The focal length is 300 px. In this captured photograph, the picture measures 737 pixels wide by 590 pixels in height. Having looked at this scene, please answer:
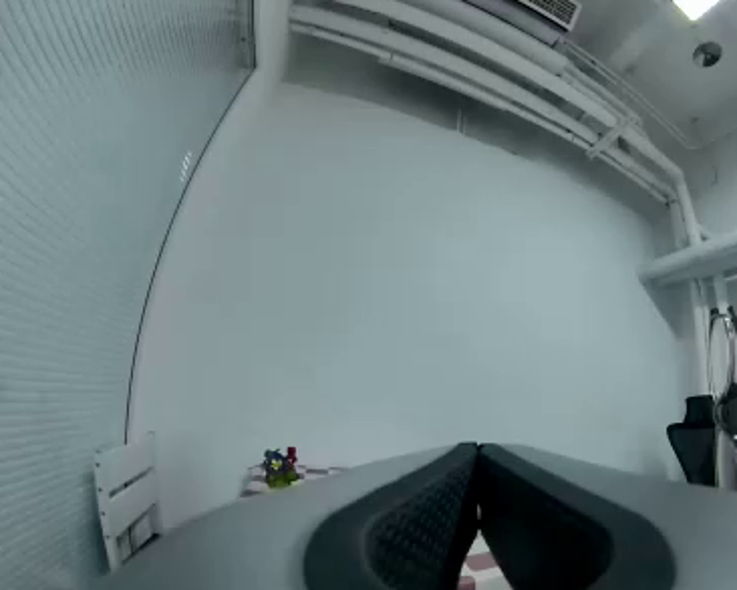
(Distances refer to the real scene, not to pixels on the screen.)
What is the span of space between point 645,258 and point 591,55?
1.57 meters

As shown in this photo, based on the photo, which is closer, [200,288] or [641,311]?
[200,288]

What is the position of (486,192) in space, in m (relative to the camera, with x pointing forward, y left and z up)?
(1.596, -0.642, 0.601)

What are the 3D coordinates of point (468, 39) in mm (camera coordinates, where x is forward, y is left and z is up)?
(1208, -393, 1289)

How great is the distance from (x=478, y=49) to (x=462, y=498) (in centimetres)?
181.2

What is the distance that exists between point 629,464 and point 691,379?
1008 millimetres

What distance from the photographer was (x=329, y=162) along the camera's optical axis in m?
1.51

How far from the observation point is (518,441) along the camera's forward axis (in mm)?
1246

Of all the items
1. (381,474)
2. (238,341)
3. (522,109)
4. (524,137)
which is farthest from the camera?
(524,137)

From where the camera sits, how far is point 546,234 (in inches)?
62.27

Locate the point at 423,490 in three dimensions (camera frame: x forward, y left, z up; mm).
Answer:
(74, -12, -53)

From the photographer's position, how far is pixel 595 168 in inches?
72.49

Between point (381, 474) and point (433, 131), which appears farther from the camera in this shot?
point (433, 131)

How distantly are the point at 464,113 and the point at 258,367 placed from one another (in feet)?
6.04

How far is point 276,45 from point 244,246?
3.310ft

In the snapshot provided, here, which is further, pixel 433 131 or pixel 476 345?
pixel 433 131

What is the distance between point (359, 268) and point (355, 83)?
118.2cm

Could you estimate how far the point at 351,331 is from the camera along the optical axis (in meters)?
1.31

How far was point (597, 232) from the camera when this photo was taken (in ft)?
5.43

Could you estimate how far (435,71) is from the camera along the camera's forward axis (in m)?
1.41

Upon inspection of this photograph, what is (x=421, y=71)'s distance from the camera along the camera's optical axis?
56.22 inches

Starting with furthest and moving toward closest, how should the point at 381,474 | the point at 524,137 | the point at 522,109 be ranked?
1. the point at 524,137
2. the point at 522,109
3. the point at 381,474

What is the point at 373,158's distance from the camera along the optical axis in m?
1.55
